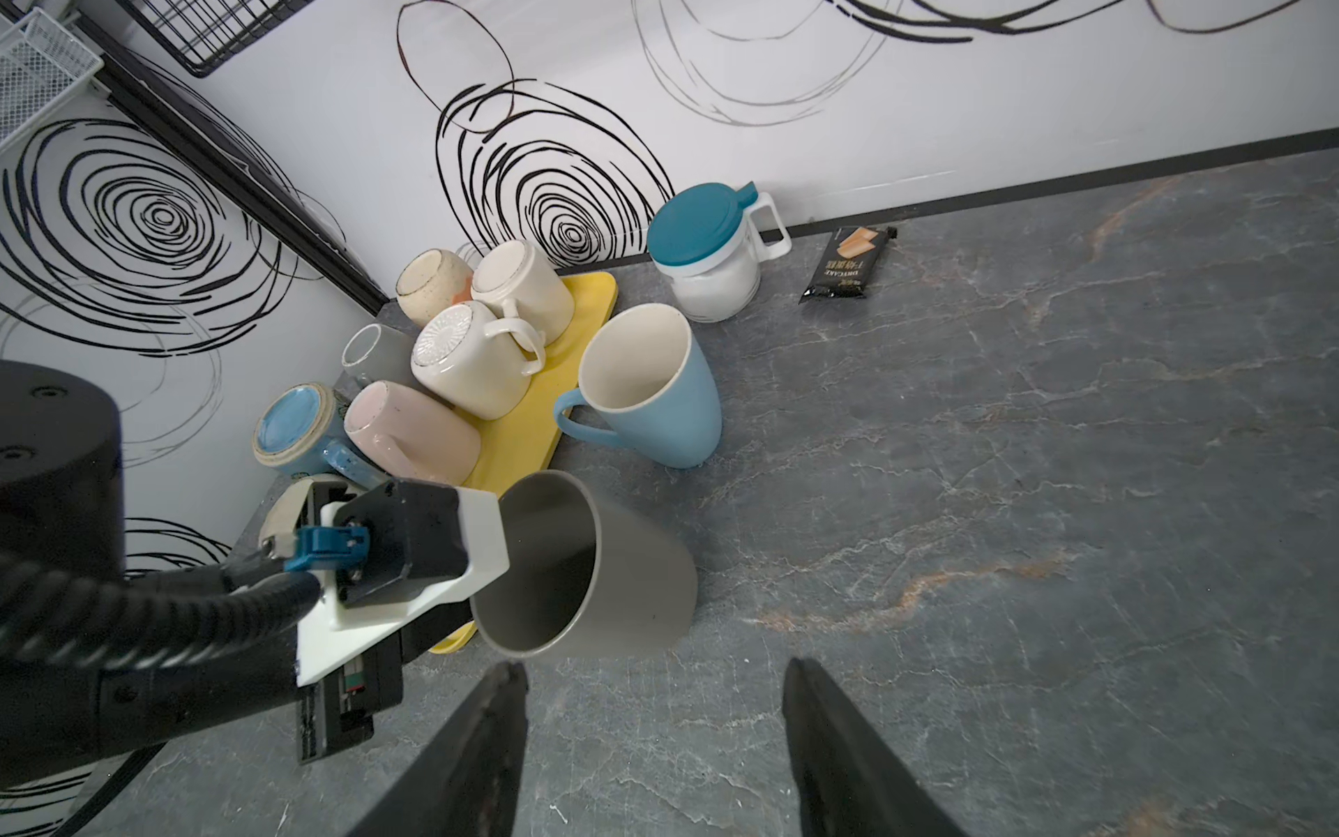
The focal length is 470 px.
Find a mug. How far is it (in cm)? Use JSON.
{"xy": [644, 373], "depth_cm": 34.7}
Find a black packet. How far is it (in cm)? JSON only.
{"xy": [848, 259], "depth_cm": 38.6}
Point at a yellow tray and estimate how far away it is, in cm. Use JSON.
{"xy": [518, 437], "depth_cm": 46.7}
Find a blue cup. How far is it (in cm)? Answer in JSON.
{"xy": [300, 440], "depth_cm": 41.4}
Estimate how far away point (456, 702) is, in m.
0.36
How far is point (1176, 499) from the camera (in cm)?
23.9
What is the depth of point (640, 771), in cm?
28.1
